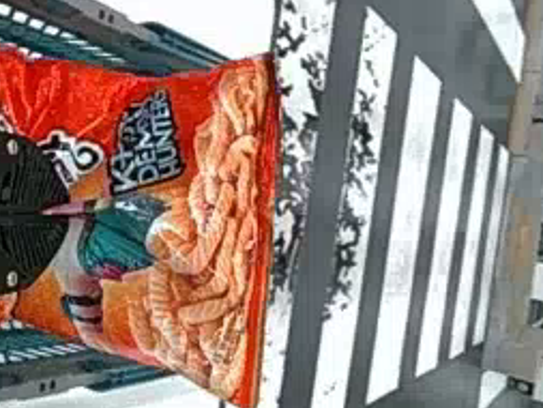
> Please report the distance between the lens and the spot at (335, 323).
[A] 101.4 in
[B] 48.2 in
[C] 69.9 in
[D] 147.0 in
A
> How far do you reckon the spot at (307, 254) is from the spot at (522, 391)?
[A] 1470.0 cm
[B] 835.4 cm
B
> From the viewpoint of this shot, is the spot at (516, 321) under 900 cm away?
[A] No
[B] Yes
B
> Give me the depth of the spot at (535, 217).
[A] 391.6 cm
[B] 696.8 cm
B
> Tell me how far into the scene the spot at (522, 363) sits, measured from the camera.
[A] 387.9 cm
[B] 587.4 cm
B
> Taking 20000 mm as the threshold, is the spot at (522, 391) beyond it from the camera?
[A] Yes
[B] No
B
